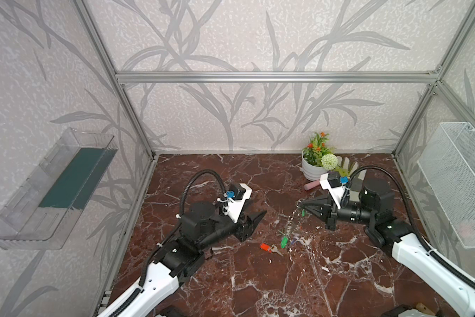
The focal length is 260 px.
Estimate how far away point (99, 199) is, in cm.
90.9
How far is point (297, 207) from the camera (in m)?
0.73
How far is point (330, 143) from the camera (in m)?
1.26
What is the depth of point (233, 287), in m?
0.85
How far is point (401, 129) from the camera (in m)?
1.19
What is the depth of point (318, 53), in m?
0.93
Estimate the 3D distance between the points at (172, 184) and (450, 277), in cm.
99.4
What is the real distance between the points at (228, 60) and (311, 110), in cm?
40.1
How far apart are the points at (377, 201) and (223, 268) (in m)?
0.56
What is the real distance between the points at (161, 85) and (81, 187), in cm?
53.6
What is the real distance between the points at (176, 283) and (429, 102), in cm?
111.0
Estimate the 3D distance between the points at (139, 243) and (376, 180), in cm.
82.9
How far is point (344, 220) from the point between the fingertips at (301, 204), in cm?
12.2
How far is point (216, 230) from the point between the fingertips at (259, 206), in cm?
15.3
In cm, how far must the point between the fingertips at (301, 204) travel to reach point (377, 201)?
20.3
